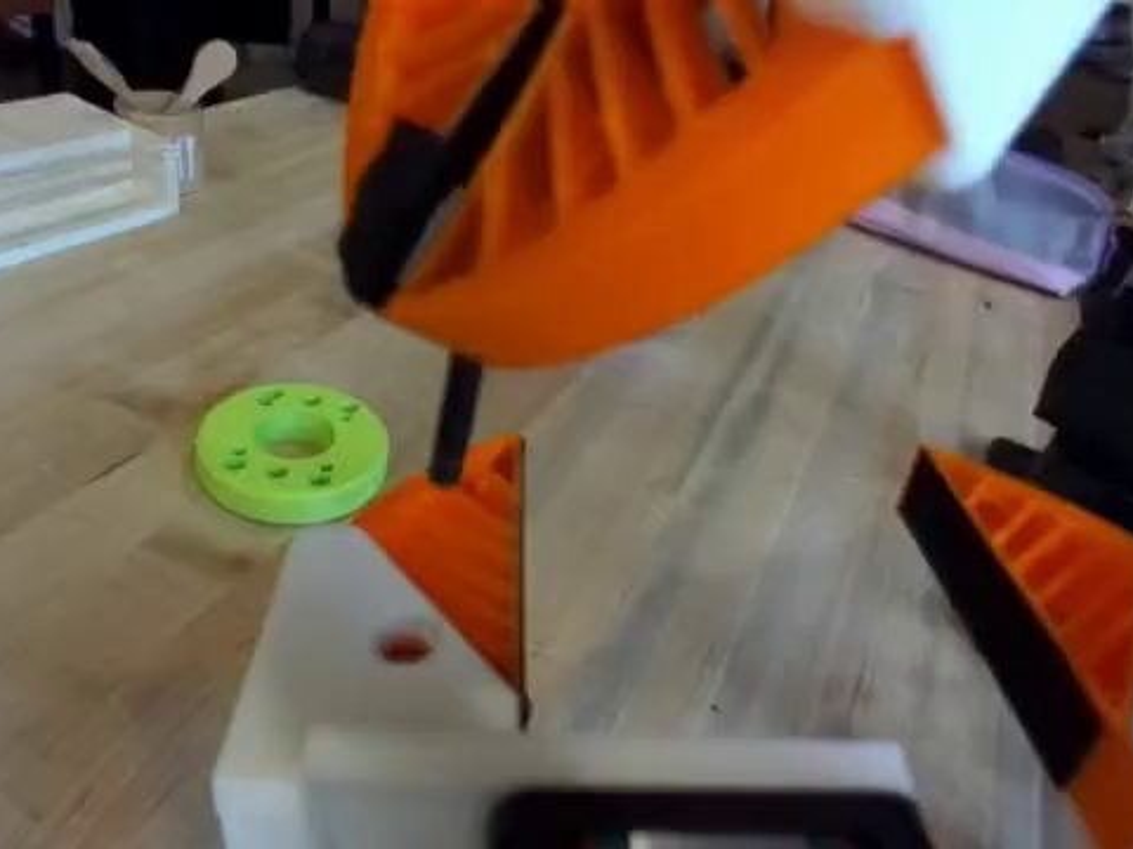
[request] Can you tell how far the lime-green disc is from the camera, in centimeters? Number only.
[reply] 42.3
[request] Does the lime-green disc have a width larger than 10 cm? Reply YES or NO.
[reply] NO
